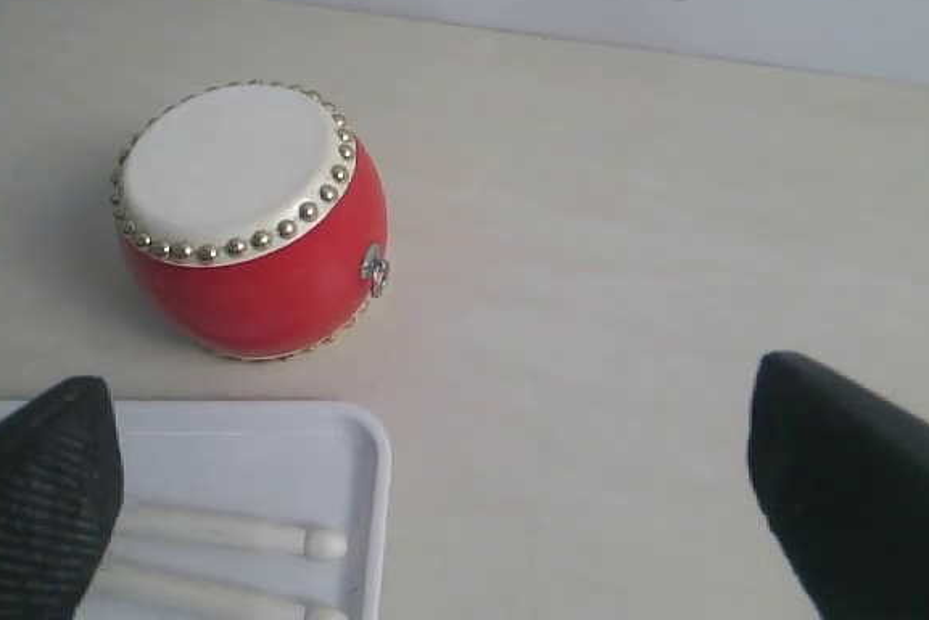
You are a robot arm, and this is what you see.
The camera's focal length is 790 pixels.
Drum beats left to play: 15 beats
Q: Tell me the sideways distance I'd have to cover to line up with the drum seen at (253, 224). Report lengths in centimeters.
A: Around 7 cm to the left.
Q: What advance is still needed to bring the fingertips level with the drum seen at (253, 224)? Report lengths in centimeters.
A: About 24 cm.
Q: distance gripper fingertips→the drumsticks seen at (229, 532)? Report lengths in centimeters.
A: Approximately 30 cm.
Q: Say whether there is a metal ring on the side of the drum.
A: Yes, there is a metal ring on the drum's side.
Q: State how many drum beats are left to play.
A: 15 beats
Q: How far are the gripper fingertips from the tray seen at (229, 450)? Report lengths in centimeters.
A: About 31 cm from the tray seen at (229, 450).
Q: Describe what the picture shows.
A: A red drum with a white top and gold studs sits on a pale surface near a white tray holding two drumsticks, with dark gripper fingers at the edges.
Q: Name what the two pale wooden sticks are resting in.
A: A white tray
